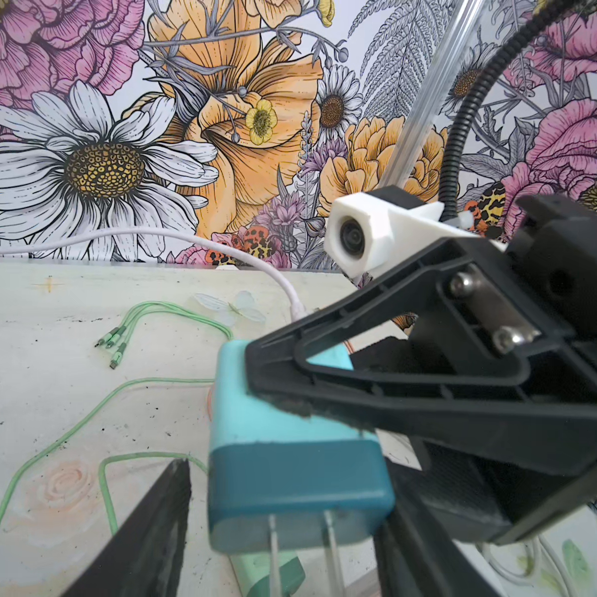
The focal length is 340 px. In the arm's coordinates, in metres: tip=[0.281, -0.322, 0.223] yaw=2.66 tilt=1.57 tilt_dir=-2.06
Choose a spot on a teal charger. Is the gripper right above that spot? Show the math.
Teal charger: at (294, 467)
Going straight down, the gripper lands at: (278, 481)
Offset right in the picture: about -0.003 m
Offset up in the picture: about -0.011 m (measured parallel to the ground, though from here the point appears above the landing spot)
Picture right, in the arm's axes = (cos(yaw), sin(yaw)) = (cos(2.66), sin(2.66)) = (-0.886, 0.463)
Picture up, in the arm's axes = (-sin(yaw), cos(yaw)) = (-0.463, -0.886)
Move = offset right * picture right + offset up * picture up = -0.003 * (-0.886, 0.463) + (-0.011) * (-0.463, -0.886) = (0.008, 0.008) m
Target = tip + move = (0.281, -0.322) + (0.008, 0.008) = (0.289, -0.314) m
Distance to move = sqrt(0.008^2 + 0.008^2) = 0.011 m
Lined up (within 0.02 m)? 0.011 < 0.02, so yes
